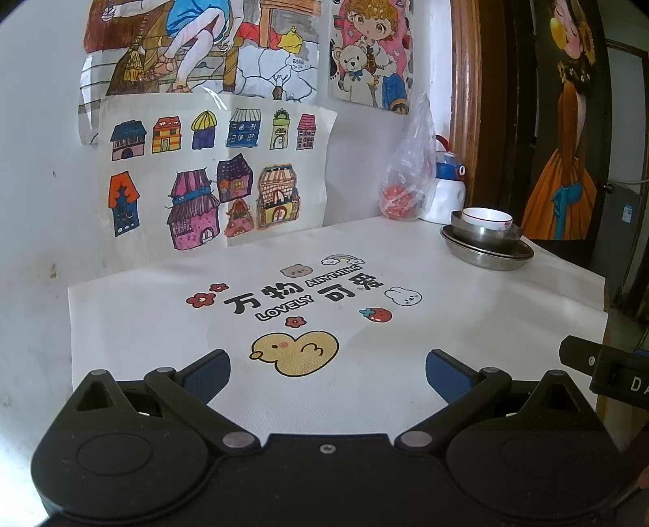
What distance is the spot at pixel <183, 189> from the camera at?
Estimated at 366 mm.
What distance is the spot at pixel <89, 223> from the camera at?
Estimated at 290 mm.
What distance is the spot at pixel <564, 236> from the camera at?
Estimated at 954 mm.
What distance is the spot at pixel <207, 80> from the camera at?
Estimated at 323 mm.
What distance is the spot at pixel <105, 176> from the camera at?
Estimated at 285 mm.
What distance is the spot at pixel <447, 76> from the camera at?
Estimated at 583 mm.
